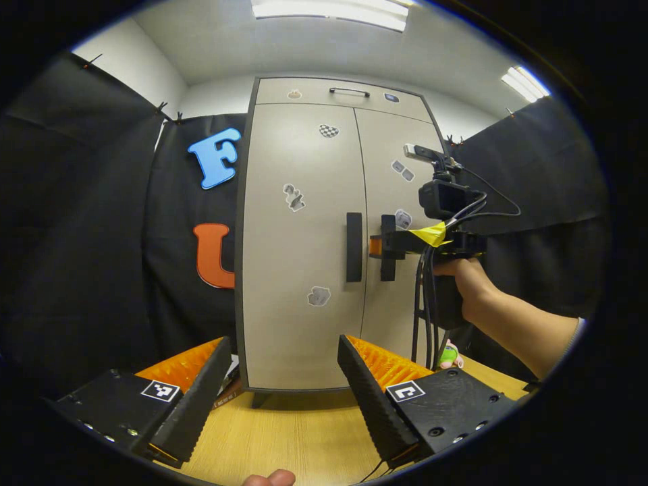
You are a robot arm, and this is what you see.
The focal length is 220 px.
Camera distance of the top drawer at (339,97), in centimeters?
Its depth is about 44.3 cm.
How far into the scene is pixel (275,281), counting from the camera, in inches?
Estimated at 15.7 in.
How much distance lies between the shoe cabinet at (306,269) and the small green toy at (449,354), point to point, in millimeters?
Roughly 610 mm.
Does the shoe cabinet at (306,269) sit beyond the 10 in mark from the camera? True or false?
True
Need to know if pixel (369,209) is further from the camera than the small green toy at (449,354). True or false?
False
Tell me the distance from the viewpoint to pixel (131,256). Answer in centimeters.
It's 56.3 cm away.
